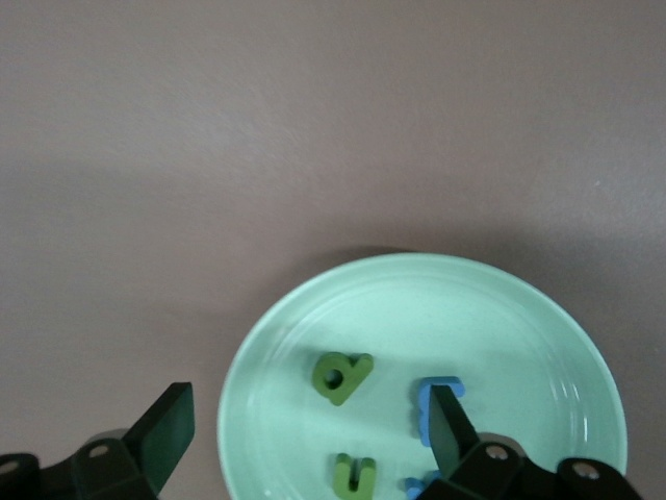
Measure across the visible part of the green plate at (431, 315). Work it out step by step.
True span: about 18.2 cm
Edge pixels: (221, 399), (597, 351)
Apparent span = sqrt((597 - 221)^2 + (399 - 351)^2) = 379 px
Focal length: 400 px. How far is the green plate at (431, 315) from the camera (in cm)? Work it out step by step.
Distance from the camera = focal length * true span / apparent span = 400 * 18.2 / 379 = 19.2 cm
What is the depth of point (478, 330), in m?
0.211
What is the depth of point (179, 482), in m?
0.248
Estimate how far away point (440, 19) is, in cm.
19.7
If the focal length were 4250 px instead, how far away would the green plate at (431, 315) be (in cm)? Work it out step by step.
Distance from the camera = focal length * true span / apparent span = 4250 * 18.2 / 379 = 204.1 cm
